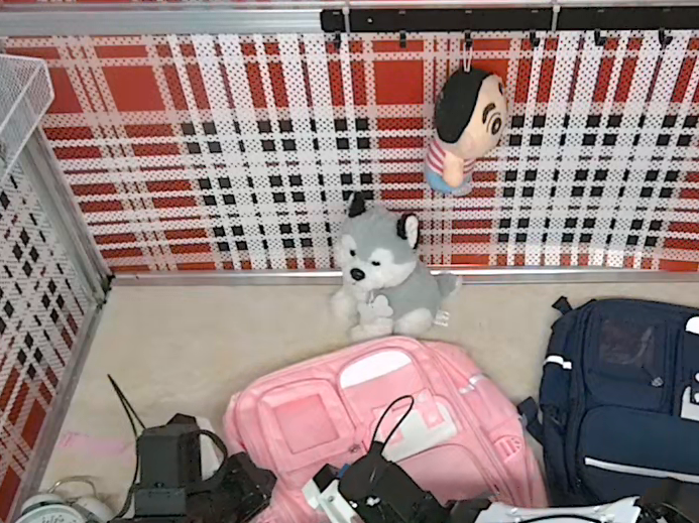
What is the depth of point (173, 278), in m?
1.29
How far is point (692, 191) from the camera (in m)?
1.18
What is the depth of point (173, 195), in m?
1.16
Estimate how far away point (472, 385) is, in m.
1.04
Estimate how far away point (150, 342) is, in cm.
114.4
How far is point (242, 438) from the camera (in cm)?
94.4
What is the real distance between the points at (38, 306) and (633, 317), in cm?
89.2
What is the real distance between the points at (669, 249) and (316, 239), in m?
0.60
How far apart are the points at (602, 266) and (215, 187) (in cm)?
66.0
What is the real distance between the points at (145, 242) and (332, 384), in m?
0.47
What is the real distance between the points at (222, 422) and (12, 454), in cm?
31.8
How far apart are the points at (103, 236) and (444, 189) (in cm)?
59.0
